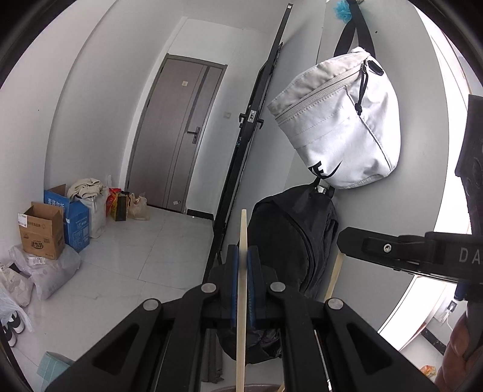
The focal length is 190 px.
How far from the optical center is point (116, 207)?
4.696ft

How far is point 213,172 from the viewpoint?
225.9 cm

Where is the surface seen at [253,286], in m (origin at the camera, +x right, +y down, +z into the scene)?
(0.006, 0.037, 0.080)

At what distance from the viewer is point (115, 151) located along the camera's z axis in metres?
1.662

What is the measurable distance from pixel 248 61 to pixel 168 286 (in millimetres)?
2615

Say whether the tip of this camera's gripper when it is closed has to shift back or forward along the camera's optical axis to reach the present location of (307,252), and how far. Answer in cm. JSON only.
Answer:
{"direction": "forward", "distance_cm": 15.9}

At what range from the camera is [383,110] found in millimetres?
191

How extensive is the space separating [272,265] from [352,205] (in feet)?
0.659

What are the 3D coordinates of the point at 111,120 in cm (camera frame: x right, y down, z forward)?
(-124.4, -82.2, 132.1)

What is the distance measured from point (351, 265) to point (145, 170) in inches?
93.23

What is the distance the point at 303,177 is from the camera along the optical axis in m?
0.547

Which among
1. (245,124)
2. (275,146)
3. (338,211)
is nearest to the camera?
(338,211)

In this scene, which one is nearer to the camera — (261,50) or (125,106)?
(125,106)

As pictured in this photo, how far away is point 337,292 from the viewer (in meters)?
0.304

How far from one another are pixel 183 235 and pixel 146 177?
100.0 cm

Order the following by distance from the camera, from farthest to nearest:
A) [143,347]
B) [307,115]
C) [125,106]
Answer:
1. [125,106]
2. [307,115]
3. [143,347]

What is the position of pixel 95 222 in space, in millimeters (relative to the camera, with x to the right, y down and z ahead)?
(-1062, 124, 1049)

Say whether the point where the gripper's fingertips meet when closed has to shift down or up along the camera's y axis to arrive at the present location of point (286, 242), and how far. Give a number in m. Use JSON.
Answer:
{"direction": "down", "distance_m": 0.028}

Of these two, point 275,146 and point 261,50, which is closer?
point 275,146

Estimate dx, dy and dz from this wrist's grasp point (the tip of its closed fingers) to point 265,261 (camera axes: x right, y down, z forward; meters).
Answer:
(0.045, 0.068, 0.204)

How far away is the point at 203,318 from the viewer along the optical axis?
65 millimetres

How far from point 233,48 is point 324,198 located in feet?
8.491

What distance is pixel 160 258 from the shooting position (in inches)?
47.25

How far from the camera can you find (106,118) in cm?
122.2

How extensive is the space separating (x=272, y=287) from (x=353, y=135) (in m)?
0.263

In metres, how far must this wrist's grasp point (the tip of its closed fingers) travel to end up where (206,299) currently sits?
0.061

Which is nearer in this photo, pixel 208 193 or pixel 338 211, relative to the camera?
pixel 338 211
